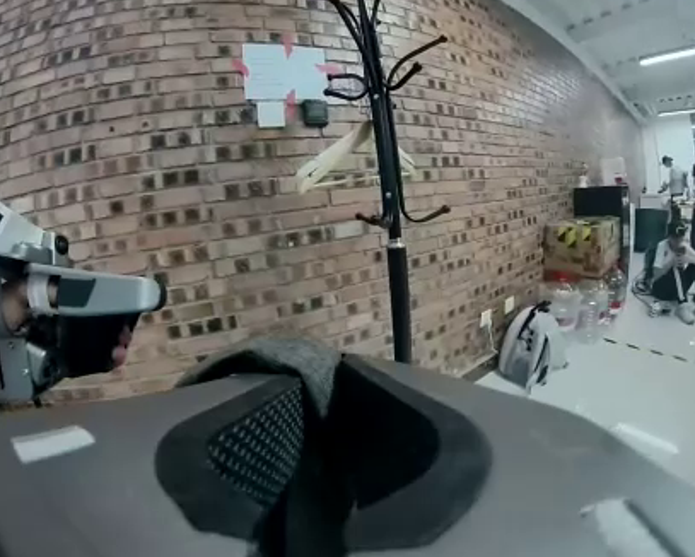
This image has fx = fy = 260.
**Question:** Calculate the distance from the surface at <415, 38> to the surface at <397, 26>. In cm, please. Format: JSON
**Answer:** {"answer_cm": 10.7}

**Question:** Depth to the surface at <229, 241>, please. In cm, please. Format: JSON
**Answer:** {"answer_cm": 76.4}

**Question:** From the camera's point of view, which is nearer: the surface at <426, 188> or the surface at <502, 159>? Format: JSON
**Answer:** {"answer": "surface at <426, 188>"}

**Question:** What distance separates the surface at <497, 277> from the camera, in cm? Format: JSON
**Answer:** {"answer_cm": 136.0}

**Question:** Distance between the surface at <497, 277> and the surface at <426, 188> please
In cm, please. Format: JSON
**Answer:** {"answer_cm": 72.0}

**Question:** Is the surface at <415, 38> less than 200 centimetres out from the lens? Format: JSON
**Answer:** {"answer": true}

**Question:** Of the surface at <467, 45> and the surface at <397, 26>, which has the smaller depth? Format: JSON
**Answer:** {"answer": "surface at <397, 26>"}

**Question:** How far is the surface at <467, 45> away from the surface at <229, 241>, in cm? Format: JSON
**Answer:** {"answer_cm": 152.5}

